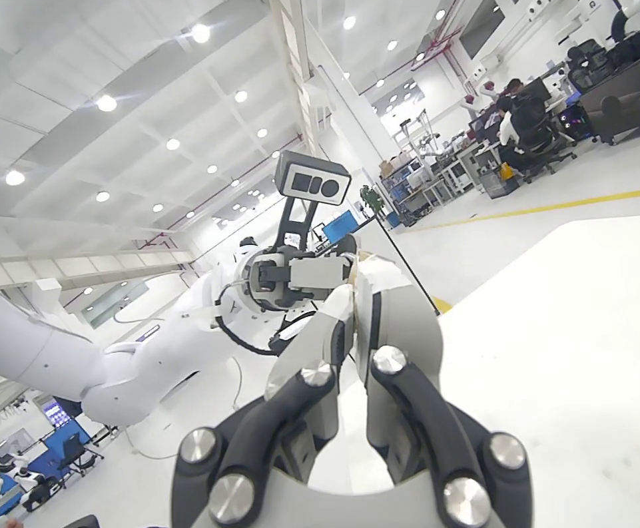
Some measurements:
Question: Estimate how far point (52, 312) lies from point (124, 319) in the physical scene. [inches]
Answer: roughly 51.7 in

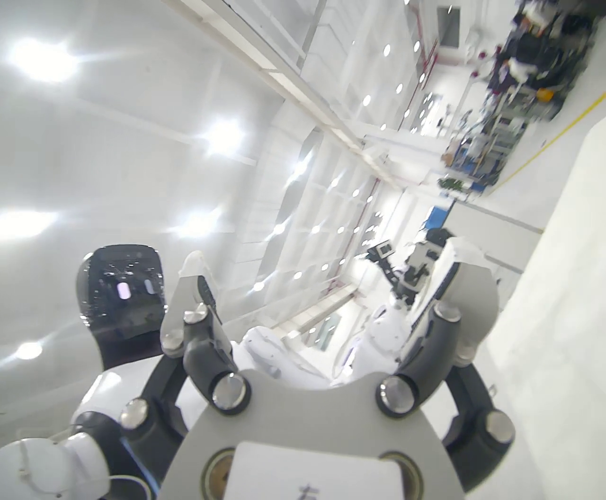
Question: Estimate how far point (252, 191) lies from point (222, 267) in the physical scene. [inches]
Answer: roughly 65.4 in

